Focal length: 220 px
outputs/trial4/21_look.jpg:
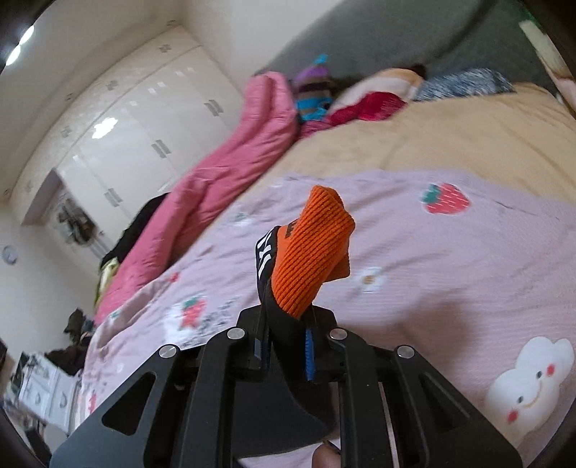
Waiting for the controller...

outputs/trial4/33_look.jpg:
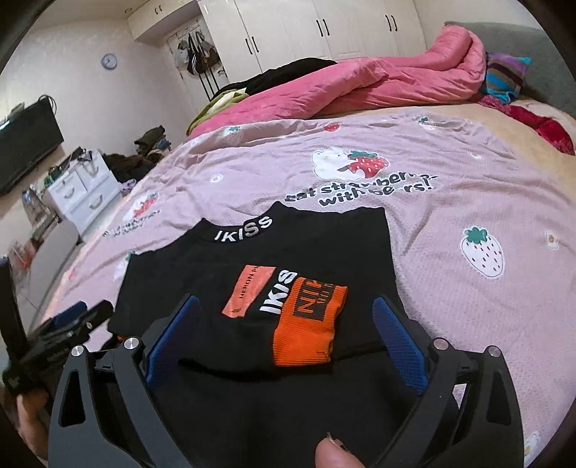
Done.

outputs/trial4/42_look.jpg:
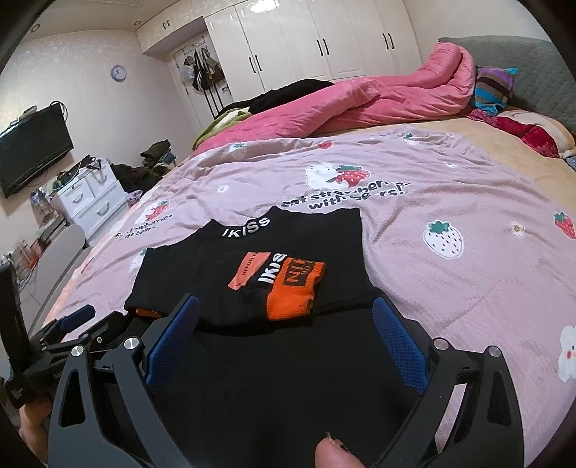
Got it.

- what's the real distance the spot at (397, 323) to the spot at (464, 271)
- It's about 19.8cm.
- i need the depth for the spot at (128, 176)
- It's roughly 149.6cm from the lens.
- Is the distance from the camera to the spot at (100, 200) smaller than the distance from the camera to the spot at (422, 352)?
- No.
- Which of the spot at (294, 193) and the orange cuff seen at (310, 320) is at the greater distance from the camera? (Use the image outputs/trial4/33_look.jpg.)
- The spot at (294, 193) is further.
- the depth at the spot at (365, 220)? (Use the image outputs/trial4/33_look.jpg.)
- Close to 25.2cm.
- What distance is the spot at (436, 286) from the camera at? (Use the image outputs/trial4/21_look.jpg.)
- 17.5cm, roughly.
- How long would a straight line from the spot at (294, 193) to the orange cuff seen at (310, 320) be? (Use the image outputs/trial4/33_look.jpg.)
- My estimate is 23.7cm.
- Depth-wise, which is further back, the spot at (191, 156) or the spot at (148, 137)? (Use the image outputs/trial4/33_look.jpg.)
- The more distant is the spot at (148, 137).
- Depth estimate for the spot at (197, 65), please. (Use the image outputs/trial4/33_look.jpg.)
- 217.0cm.
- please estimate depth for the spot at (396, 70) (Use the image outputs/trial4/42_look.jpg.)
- 180.7cm.
